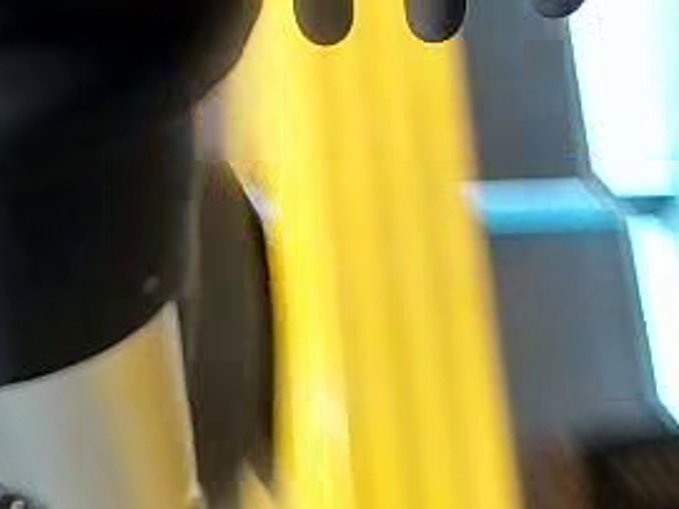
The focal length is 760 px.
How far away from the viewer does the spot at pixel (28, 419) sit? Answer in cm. From where the picture was taken, the spot at pixel (28, 419) is about 10.1 cm away.
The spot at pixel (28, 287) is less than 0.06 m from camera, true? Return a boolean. false
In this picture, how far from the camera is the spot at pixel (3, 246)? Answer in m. The spot at pixel (3, 246) appears at a camera distance of 0.077 m.
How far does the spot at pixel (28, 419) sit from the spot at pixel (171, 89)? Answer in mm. The spot at pixel (171, 89) and the spot at pixel (28, 419) are 52 mm apart.
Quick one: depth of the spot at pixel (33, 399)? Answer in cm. The spot at pixel (33, 399) appears at a camera distance of 9.8 cm.
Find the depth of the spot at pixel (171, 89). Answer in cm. In camera coordinates, the spot at pixel (171, 89) has a depth of 7.0 cm.
